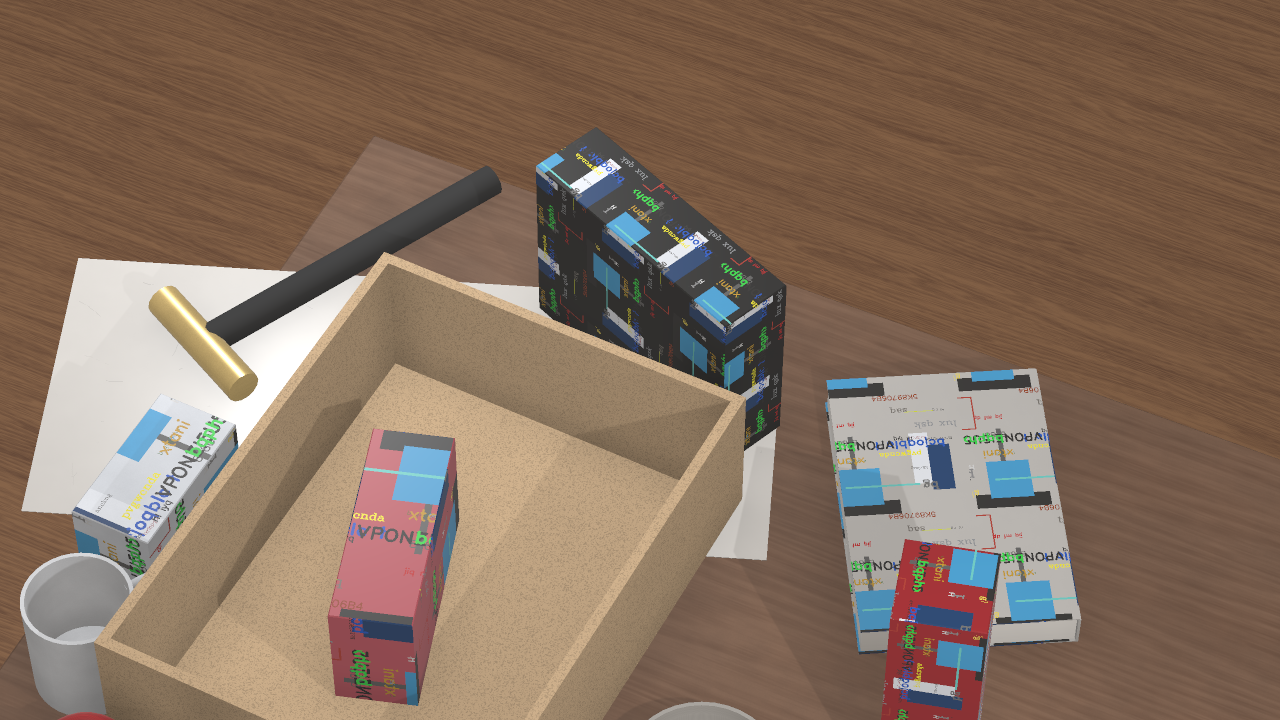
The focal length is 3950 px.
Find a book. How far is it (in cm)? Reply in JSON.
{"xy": [952, 492], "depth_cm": 290.8}
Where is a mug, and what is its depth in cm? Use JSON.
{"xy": [71, 626], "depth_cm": 285.2}
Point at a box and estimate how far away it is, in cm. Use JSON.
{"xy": [657, 276], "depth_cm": 287.0}
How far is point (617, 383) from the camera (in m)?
2.894
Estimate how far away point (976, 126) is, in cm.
404.7
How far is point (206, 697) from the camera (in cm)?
268.5
